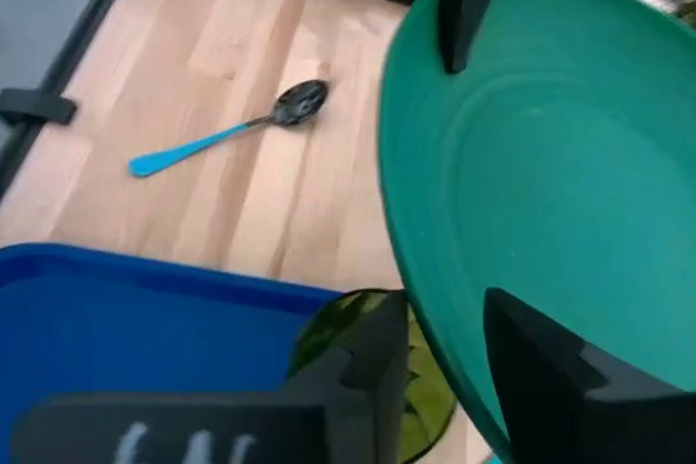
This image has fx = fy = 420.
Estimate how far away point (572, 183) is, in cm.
17.0
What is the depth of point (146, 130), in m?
0.391
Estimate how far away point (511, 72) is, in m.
0.180
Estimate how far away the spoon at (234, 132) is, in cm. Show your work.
Physical span ≈ 19.5 cm
Edges: (139, 176), (328, 90)
Apparent span = √((328 − 139)² + (176 − 90)²) = 208 px
Distance = focal length × physical span ÷ apparent span = 420 × 19.5 ÷ 208 = 39.4 cm
